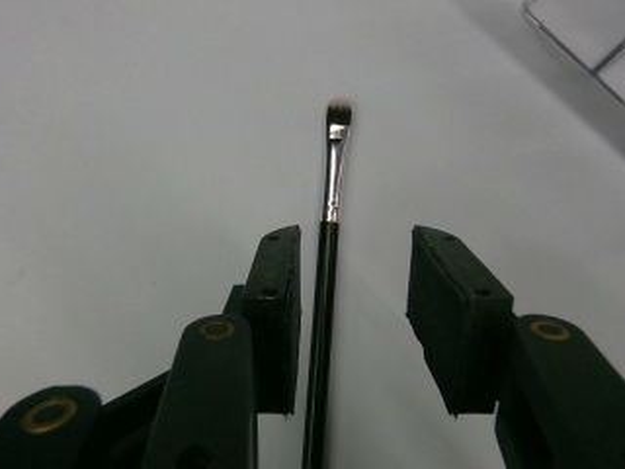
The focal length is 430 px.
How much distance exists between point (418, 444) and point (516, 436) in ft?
0.30

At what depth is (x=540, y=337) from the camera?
2.66 inches

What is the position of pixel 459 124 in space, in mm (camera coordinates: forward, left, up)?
(170, -60, 45)

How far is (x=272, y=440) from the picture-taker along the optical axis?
14.9cm

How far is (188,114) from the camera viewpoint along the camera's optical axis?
0.18m

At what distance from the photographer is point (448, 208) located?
164 mm

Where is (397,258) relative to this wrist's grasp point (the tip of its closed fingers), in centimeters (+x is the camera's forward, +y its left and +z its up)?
(4.8, -2.1, -0.3)

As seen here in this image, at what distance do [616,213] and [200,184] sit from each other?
0.16 meters

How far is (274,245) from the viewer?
9.5 cm

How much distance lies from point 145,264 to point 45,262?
1.55 inches

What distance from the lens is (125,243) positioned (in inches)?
6.54

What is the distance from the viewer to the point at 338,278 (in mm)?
160

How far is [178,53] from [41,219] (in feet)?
0.29

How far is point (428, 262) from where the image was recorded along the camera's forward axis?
9.0 centimetres

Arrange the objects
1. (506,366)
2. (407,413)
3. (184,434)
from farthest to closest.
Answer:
(407,413) > (506,366) > (184,434)

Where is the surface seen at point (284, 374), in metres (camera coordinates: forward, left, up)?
(0.079, 0.005, -0.026)

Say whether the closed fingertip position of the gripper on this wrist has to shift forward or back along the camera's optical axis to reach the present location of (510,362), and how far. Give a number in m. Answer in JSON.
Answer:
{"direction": "back", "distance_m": 0.044}

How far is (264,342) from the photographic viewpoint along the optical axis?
7.6 centimetres

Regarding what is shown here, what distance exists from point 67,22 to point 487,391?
216mm

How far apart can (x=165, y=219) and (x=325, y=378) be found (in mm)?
86

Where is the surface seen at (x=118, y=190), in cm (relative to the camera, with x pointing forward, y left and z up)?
(17.1, 7.8, 1.8)

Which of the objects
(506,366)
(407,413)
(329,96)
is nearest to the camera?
(506,366)

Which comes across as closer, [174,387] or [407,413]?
[174,387]

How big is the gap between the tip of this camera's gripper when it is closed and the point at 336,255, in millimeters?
49

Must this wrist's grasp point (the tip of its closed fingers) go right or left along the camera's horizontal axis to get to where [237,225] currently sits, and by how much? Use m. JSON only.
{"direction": "left", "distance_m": 0.040}

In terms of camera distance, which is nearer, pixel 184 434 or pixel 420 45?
pixel 184 434

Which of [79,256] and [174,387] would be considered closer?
[174,387]
